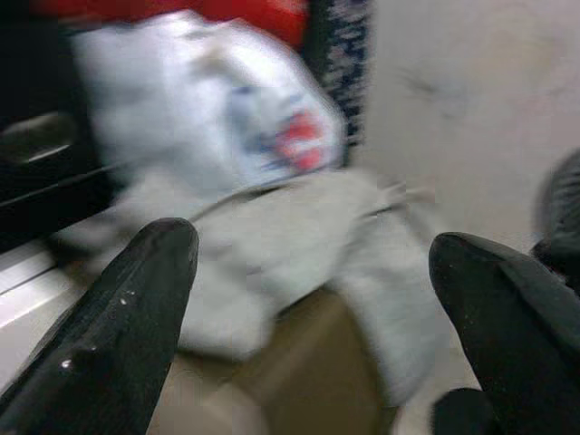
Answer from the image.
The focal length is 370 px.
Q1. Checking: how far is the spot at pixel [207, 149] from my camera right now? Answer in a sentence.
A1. The camera is separated from the spot at pixel [207, 149] by 288 millimeters.

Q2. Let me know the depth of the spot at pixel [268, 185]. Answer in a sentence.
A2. The camera is separated from the spot at pixel [268, 185] by 325 millimeters.

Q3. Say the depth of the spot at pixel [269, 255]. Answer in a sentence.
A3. The spot at pixel [269, 255] has a depth from the camera of 237 millimeters.

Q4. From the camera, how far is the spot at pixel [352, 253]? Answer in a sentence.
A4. Along the camera's viewing axis, the spot at pixel [352, 253] is 296 millimeters out.

